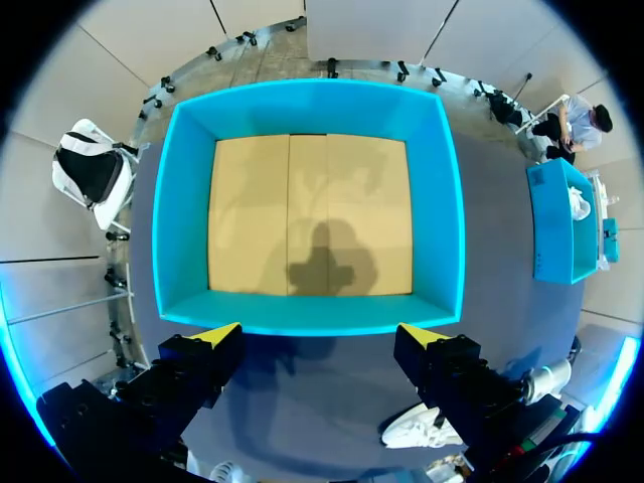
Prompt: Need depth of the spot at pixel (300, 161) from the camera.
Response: 33.9 cm

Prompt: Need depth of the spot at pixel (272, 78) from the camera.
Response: 108.1 cm

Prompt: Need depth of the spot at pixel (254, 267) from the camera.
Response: 34.0 cm

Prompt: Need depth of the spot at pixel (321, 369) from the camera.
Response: 34.6 cm

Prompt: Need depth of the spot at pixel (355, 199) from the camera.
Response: 34.0 cm

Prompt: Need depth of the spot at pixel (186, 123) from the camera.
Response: 23.3 cm

